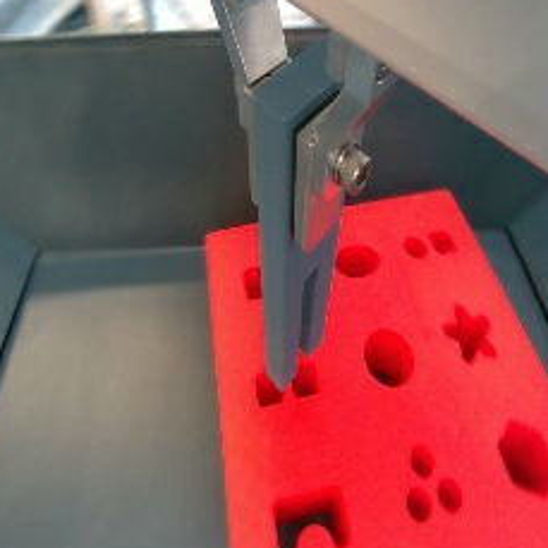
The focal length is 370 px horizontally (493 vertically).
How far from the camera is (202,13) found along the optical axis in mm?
362

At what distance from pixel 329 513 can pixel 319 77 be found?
0.21 metres

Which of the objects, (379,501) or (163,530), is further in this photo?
(163,530)

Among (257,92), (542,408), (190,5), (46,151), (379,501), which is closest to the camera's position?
(257,92)

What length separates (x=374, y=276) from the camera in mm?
301

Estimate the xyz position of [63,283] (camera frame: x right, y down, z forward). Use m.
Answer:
(-0.201, 0.007, 0.356)

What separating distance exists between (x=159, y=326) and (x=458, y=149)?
30.1cm

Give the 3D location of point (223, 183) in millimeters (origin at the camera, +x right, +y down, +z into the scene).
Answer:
(-46, -63, 345)

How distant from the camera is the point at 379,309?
286mm

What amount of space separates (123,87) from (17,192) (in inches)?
5.19

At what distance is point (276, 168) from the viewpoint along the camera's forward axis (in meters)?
0.13

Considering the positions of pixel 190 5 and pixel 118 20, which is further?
pixel 190 5

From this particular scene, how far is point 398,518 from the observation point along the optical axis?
21.6cm

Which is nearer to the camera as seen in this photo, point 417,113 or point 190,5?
point 417,113

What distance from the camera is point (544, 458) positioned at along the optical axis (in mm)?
239

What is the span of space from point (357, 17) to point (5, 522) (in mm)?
323

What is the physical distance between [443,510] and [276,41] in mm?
213

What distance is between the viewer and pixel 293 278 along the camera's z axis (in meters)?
0.17

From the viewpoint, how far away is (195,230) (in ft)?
1.21

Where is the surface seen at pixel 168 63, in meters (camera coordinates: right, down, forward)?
(-0.082, -0.123, 0.289)

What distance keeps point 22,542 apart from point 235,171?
10.40 inches

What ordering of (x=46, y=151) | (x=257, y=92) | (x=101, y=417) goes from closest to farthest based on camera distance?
(x=257, y=92) → (x=101, y=417) → (x=46, y=151)

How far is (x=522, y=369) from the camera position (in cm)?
26.2
